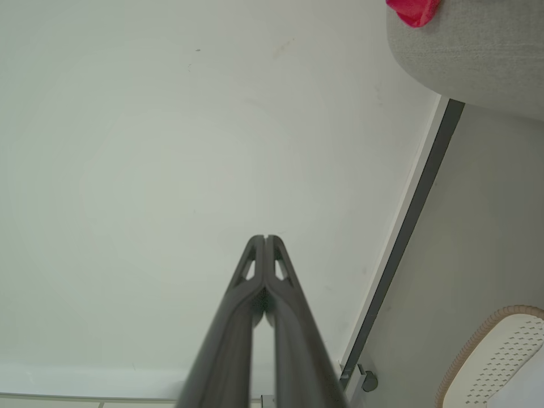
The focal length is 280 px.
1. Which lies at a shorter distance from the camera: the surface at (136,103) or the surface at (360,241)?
The surface at (136,103).
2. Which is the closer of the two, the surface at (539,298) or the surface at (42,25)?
The surface at (539,298).
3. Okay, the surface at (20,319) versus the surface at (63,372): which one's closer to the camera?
The surface at (20,319).
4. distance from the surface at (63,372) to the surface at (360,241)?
1172 millimeters.
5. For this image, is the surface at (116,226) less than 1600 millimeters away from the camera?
Yep.
